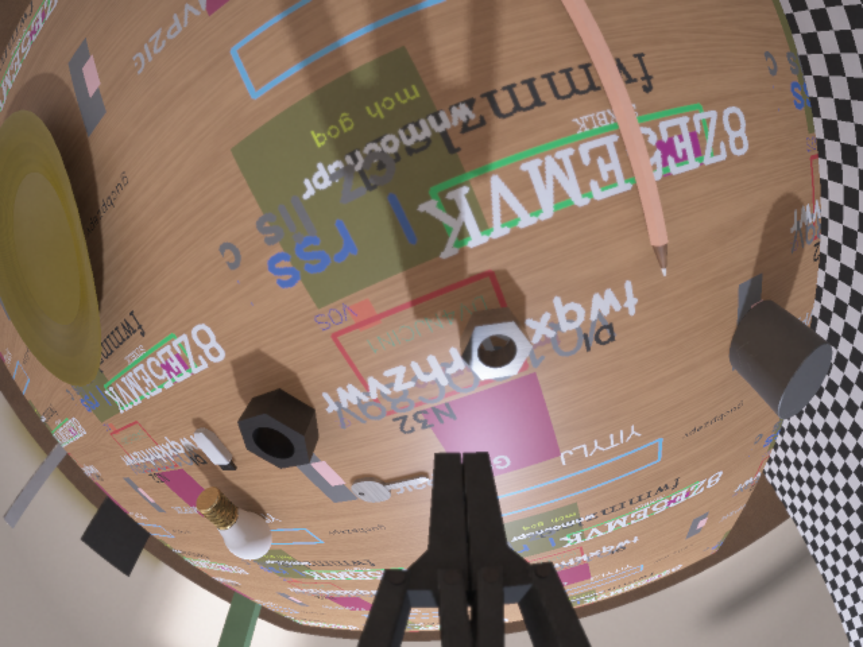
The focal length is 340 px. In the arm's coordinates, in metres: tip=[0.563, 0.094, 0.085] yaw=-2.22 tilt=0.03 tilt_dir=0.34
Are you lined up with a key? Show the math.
Key: pixel (380, 488)
Going straight down, the gripper lands at: (457, 397)
Error right in the image ≈ -0.045 m
Error up in the image ≈ -0.077 m
Image right, in the arm's axes = (cos(yaw), sin(yaw)) = (cos(-2.22), sin(-2.22)) = (-0.605, -0.797)
Image up, in the arm's axes = (-sin(yaw), cos(yaw)) = (0.797, -0.605)
Move = error right × image right + error up × image up = -0.045 × (-0.605, -0.797) + (-0.077) × (0.797, -0.605) = (-0.034, 0.082) m
Target = tip + move = (0.563, 0.094) + (-0.034, 0.082) = (0.529, 0.176) m
Length of the move = √((-0.034)² + 0.082²) = 0.089 m
Lined up (within 0.02 m)? 0.089 ≥ 0.02, so no
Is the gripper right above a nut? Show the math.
Nut: pixel (499, 357)
Going straight down, the gripper lands at: (457, 397)
Error right in the image ≈ 0.018 m
Error up in the image ≈ 0.028 m
Image right, in the arm's axes = (cos(yaw), sin(yaw)) = (cos(-2.22), sin(-2.22)) = (-0.605, -0.797)
Image up, in the arm's axes = (-sin(yaw), cos(yaw)) = (0.797, -0.605)
Move = error right × image right + error up × image up = 0.018 × (-0.605, -0.797) + 0.028 × (0.797, -0.605) = (0.011, -0.031) m
Target = tip + move = (0.563, 0.094) + (0.011, -0.031) = (0.574, 0.063) m
Length of the move = √(0.011² + (-0.031)²) = 0.033 m
Lined up (within 0.02 m)? 0.033 ≥ 0.02, so no
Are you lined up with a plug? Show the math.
Plug: pixel (215, 449)
Going straight down, the gripper lands at: (457, 397)
Error right in the image ≈ -0.155 m
Error up in the image ≈ -0.050 m
Image right, in the arm's axes = (cos(yaw), sin(yaw)) = (cos(-2.22), sin(-2.22)) = (-0.605, -0.797)
Image up, in the arm's axes = (-sin(yaw), cos(yaw)) = (0.797, -0.605)
Move = error right × image right + error up × image up = -0.155 × (-0.605, -0.797) + (-0.050) × (0.797, -0.605) = (0.054, 0.154) m
Target = tip + move = (0.563, 0.094) + (0.054, 0.154) = (0.617, 0.248) m
Length of the move = √(0.054² + 0.154²) = 0.163 m
Lined up (within 0.02 m)? 0.163 ≥ 0.02, so no
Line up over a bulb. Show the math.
Bulb: pixel (235, 525)
Going straight down, the gripper lands at: (457, 397)
Error right in the image ≈ -0.163 m
Error up in the image ≈ -0.121 m
Image right, in the arm's axes = (cos(yaw), sin(yaw)) = (cos(-2.22), sin(-2.22)) = (-0.605, -0.797)
Image up, in the arm's axes = (-sin(yaw), cos(yaw)) = (0.797, -0.605)
Move = error right × image right + error up × image up = -0.163 × (-0.605, -0.797) + (-0.121) × (0.797, -0.605) = (0.002, 0.203) m
Target = tip + move = (0.563, 0.094) + (0.002, 0.203) = (0.565, 0.297) m
Length of the move = √(0.002² + 0.203²) = 0.203 m
Lined up before the move (within 0.02 m)? 0.203 ≥ 0.02, so no
